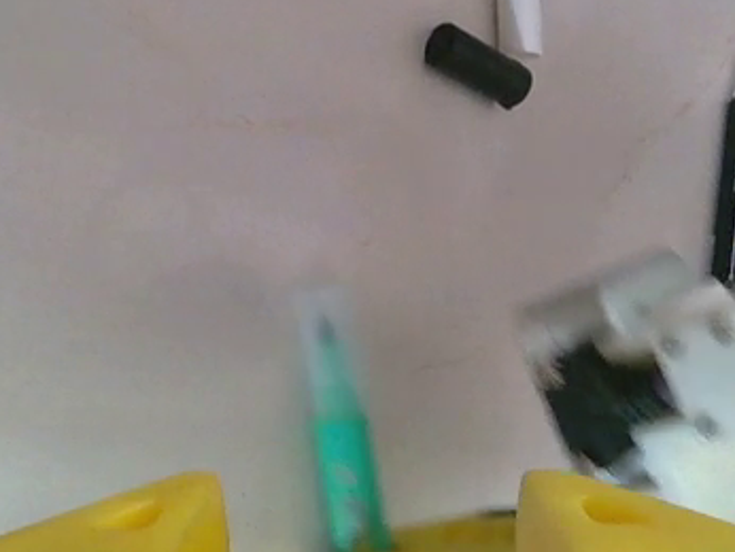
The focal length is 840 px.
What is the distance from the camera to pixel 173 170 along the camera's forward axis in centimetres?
20.6

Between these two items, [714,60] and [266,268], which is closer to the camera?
[266,268]

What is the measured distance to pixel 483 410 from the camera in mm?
284

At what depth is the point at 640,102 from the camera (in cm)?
34.7

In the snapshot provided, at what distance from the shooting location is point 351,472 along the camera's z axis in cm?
24.0

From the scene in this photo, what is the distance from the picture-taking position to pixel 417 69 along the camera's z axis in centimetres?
26.2

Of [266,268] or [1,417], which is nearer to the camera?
[1,417]

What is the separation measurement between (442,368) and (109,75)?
5.43 inches

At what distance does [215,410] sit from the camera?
0.216 m

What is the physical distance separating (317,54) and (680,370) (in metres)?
0.134

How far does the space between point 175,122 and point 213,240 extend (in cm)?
3.2

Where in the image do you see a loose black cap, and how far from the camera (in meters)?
(481, 66), 0.264 meters

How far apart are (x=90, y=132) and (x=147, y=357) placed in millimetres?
55

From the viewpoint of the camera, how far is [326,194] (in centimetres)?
23.9

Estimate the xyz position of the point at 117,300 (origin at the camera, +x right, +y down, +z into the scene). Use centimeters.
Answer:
(-5.9, 0.6, 19.8)

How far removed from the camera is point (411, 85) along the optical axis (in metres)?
0.260

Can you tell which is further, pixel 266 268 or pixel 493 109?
pixel 493 109

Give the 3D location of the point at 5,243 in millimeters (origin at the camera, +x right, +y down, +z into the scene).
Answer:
(-79, -7, 180)
